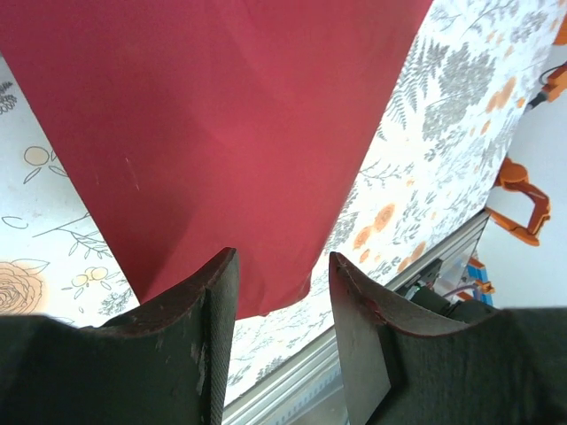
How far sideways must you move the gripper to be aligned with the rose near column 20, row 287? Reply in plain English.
13.4 centimetres left to line up with the rose near column 20, row 287.
